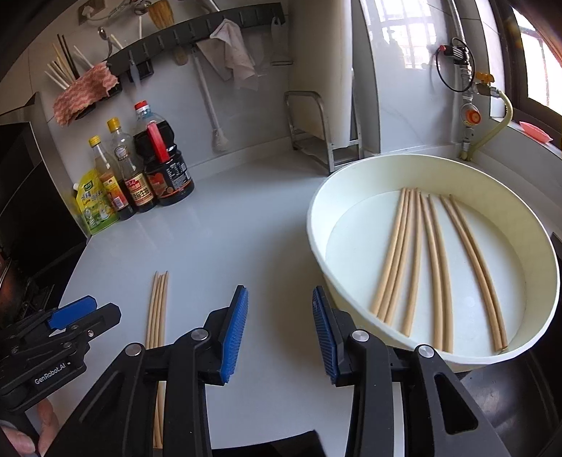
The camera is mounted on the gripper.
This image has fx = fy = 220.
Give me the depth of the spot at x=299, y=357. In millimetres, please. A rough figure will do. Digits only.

173

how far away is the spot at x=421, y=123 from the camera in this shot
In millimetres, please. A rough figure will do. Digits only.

362

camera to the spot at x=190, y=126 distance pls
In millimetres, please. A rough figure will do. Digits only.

490

